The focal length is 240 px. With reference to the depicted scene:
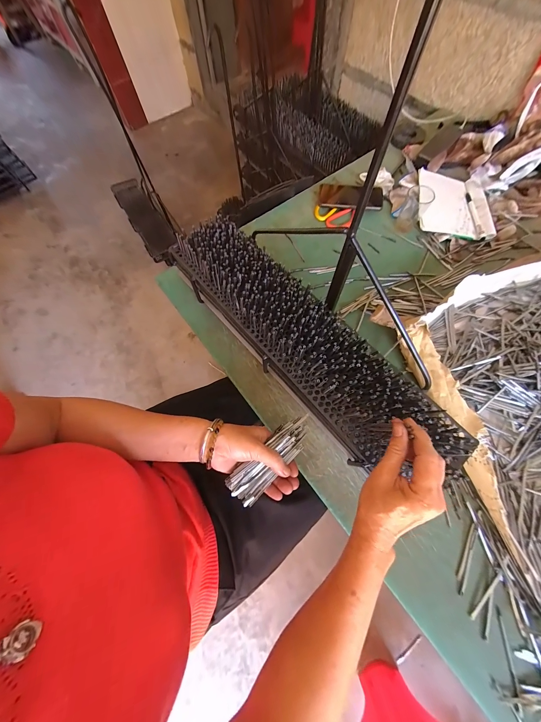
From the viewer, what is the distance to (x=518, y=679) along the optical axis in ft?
1.06

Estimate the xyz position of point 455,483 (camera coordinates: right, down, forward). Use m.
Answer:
(0.307, 0.203, 0.405)

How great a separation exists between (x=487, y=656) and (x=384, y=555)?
0.918ft

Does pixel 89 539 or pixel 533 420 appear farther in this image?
pixel 533 420

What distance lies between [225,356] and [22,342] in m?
1.53

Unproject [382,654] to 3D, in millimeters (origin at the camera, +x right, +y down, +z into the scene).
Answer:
(362, 952, 790)

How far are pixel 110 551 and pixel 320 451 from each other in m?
0.31

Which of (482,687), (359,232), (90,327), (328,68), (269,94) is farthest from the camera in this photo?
(90,327)

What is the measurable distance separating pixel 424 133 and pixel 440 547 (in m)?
1.05

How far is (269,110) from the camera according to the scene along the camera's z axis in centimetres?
90.4

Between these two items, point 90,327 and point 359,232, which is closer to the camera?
point 359,232

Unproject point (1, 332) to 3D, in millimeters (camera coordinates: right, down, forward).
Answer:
(-1522, -162, 1376)

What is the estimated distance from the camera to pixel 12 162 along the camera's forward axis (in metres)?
1.58

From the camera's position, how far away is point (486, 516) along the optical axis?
38.6 centimetres

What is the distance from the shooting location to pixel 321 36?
835mm

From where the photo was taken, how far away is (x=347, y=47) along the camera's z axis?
946mm

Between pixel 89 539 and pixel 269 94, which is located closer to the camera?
pixel 89 539

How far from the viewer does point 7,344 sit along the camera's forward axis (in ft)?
4.37

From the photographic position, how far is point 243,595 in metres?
0.40

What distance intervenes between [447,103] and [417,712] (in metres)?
1.82

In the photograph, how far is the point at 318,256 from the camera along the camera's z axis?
0.58 metres

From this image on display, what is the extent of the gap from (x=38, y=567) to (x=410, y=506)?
0.995 ft

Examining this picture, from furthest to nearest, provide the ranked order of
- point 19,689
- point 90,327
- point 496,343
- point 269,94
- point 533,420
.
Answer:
point 90,327 → point 269,94 → point 496,343 → point 533,420 → point 19,689
